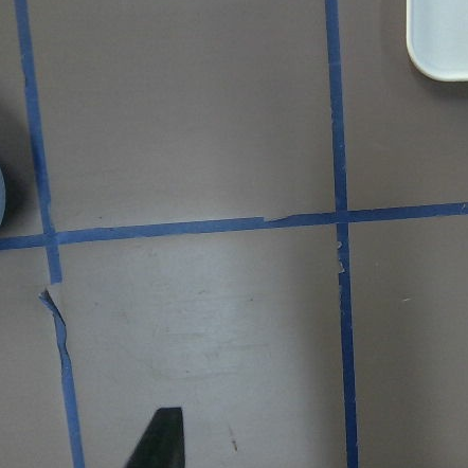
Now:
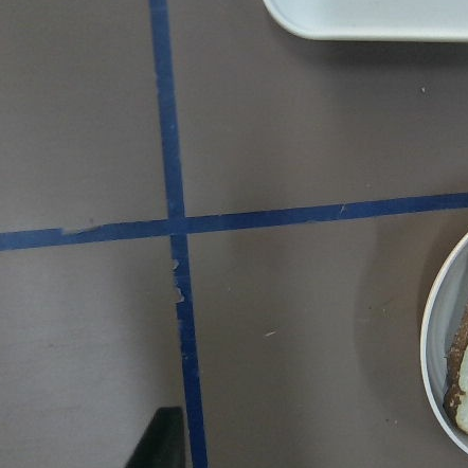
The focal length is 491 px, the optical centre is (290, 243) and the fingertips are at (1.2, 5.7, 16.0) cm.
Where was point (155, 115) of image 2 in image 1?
[329, 138]
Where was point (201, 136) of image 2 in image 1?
[361, 152]
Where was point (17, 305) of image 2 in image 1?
[231, 270]
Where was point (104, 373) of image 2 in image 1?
[285, 321]
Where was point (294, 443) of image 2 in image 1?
[422, 385]
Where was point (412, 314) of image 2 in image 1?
out of view
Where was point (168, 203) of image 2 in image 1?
[336, 200]
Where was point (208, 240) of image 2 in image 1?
[363, 228]
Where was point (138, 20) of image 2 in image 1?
[320, 72]
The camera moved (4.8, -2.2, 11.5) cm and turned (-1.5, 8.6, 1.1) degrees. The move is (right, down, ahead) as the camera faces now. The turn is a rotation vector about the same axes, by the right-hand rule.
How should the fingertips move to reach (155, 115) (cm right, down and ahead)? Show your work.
Match in image 1: (329, 138)
Lens distortion: small
With the camera's turn undone = (329, 138) rotated by (1.5, -8.6, -1.1) degrees = (253, 124)
Shift in x = 253 − 155 = 98 px
Pixels from centre = 253 − 290 = -37 px
Depth = (focal length × move right − pixels from centre × move ahead) ÷ shift = (491 × 4.8 − (-37) × 11.5) ÷ 98 = (2356.8 − (-425.5)) ÷ 98 = 2782.3 ÷ 98 = 28.4 cm
Right of the camera = (x − centre x) × depth ÷ focal length = (155 − 290) × 28.4 ÷ 491 = -7.8 cm
Down from the camera = (y − centre y) × depth ÷ focal length = (115 − 243) × 28.4 ÷ 491 = -7.4 cm
From the fingertips = (right, down, depth) − fingertips = (-7.8, -7.4, 28.4) − (1.2, 5.7, 16.0) = (-9.0, -13.1, 12.4) cm
Would closing now pinch that exact spot? no
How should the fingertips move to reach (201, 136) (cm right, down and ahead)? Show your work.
Match in image 1: (361, 152)
Lens distortion: small
With the camera's turn undone = (361, 152) rotated by (1.5, -8.6, -1.1) degrees = (285, 139)
Shift in x = 285 − 201 = 84 px
Pixels from centre = 285 − 290 = -5 px
Depth = (focal length × move right − pixels from centre × move ahead) ÷ shift = (491 × 4.8 − (-5) × 11.5) ÷ 84 = (2356.8 − (-57.5)) ÷ 84 = 2414.3 ÷ 84 = 28.7 cm
Right of the camera = (x − centre x) × depth ÷ focal length = (201 − 290) × 28.7 ÷ 491 = -5.2 cm
Down from the camera = (y − centre y) × depth ÷ focal length = (136 − 243) × 28.7 ÷ 491 = -6.3 cm
From the fingertips = (right, down, depth) − fingertips = (-5.2, -6.3, 28.7) − (1.2, 5.7, 16.0) = (-6.4, -12.0, 12.7) cm
Would closing now pinch that exact spot? no
